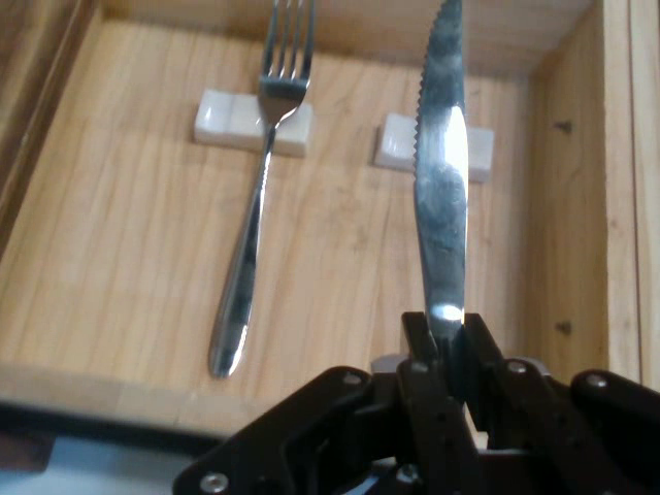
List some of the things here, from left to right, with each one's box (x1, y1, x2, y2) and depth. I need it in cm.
wooden drawer: [0, 0, 653, 433]; 39.4 cm
silver fork: [209, 0, 315, 377]; 41.1 cm

